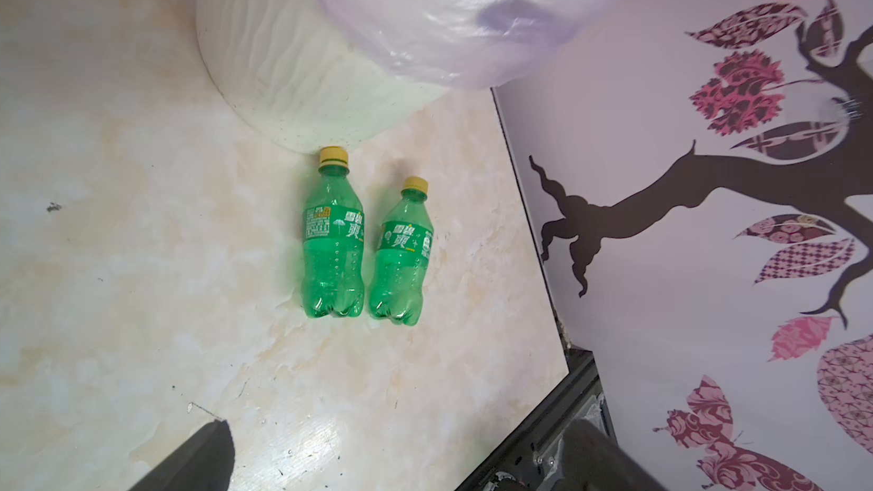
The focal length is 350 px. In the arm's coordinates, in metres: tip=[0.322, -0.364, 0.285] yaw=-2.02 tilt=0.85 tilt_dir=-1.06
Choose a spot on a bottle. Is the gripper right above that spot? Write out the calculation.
Bottle: at (333, 210)
Where the gripper would land: (223, 358)
Error right in the picture: about 0.077 m
Error up in the picture: about 0.127 m
Picture right, in the arm's axes = (cos(yaw), sin(yaw)) = (cos(-2.02), sin(-2.02)) = (-0.434, -0.901)
Picture up, in the arm's axes = (-sin(yaw), cos(yaw)) = (0.901, -0.434)
Move = error right * picture right + error up * picture up = 0.077 * (-0.434, -0.901) + 0.127 * (0.901, -0.434) = (0.081, -0.124) m
Goal = tip + move = (0.322, -0.364) + (0.081, -0.124) = (0.403, -0.488) m
Length of the move = sqrt(0.081^2 + (-0.124)^2) = 0.148 m
Lined up (within 0.02 m)? 0.148 >= 0.02, so no
